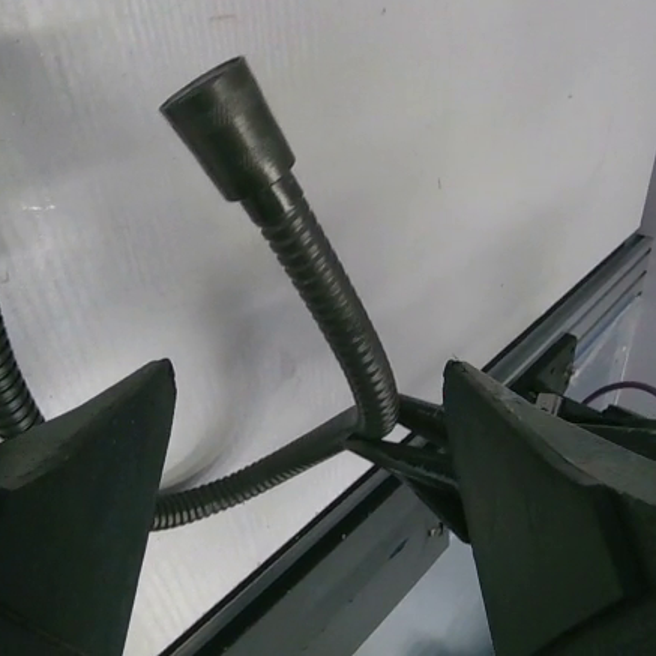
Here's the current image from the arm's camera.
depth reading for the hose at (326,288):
6 inches
